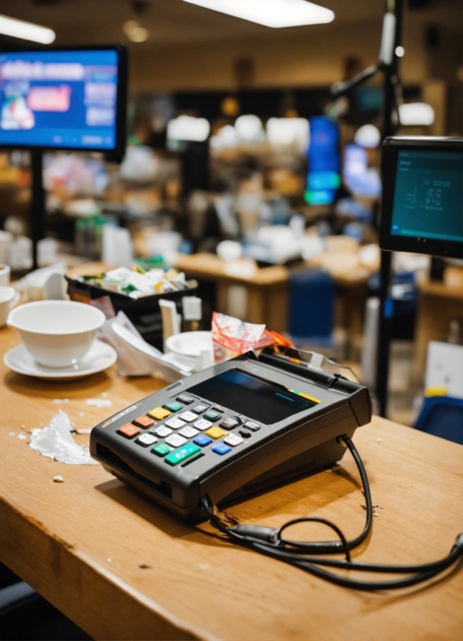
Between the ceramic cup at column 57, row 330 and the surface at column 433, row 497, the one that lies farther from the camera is the ceramic cup at column 57, row 330.
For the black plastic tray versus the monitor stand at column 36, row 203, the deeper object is the monitor stand.
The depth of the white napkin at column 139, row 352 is 950 millimetres.
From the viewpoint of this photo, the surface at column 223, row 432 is 756 millimetres away.
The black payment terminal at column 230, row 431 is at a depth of 757 millimetres.
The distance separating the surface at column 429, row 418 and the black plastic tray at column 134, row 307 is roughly 344 millimetres.
